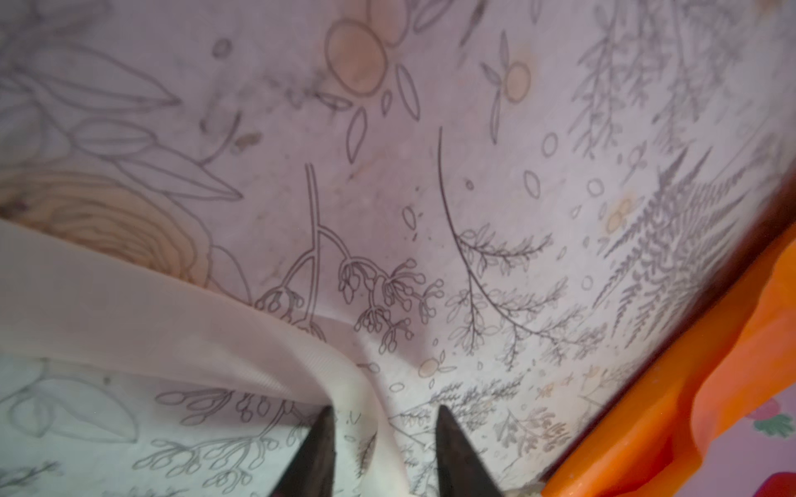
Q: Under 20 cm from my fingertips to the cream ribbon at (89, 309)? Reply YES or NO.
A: YES.
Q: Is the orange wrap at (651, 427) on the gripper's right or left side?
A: Right.
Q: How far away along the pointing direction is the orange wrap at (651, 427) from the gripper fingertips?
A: 5.9 cm.
